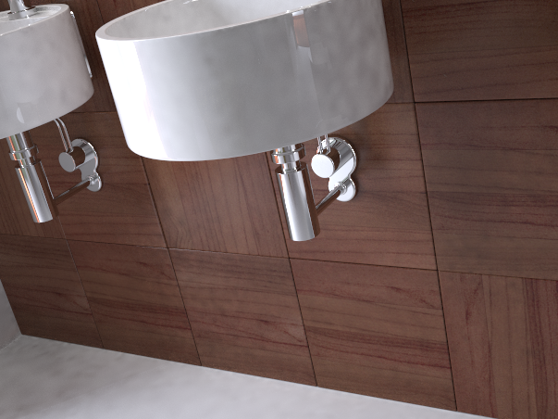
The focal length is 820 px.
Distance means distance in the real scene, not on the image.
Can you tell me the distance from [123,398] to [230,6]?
97 centimetres

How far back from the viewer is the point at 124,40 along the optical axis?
1074 mm

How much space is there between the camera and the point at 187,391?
73.1 inches

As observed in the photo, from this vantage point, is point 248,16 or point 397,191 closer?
point 248,16

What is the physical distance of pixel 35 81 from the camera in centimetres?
144

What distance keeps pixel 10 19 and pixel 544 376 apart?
123 cm

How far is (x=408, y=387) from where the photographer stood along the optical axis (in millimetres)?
1635

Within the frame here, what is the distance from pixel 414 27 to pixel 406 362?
67 cm

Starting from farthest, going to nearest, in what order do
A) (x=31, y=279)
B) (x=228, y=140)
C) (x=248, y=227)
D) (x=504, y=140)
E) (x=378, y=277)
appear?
(x=31, y=279) → (x=248, y=227) → (x=378, y=277) → (x=504, y=140) → (x=228, y=140)

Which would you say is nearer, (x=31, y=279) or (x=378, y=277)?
(x=378, y=277)

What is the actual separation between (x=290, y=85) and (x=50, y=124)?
943mm

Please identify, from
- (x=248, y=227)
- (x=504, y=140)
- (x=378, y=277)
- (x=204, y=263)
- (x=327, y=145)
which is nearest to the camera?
(x=504, y=140)

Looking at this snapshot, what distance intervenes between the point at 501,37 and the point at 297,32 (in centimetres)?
38

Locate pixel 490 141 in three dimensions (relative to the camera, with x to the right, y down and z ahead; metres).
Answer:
(0.34, -0.11, 1.32)

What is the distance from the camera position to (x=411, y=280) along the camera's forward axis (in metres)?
1.52

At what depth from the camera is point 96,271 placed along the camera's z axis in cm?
198

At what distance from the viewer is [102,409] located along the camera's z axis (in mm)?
1862

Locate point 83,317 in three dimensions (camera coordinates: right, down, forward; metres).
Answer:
(-0.50, 0.28, 2.09)

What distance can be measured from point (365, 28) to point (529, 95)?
317mm

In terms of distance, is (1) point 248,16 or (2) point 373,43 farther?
(1) point 248,16

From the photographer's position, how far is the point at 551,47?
1.21m

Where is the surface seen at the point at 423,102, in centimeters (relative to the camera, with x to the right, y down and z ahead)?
(24, -18, 135)

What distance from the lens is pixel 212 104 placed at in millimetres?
1051
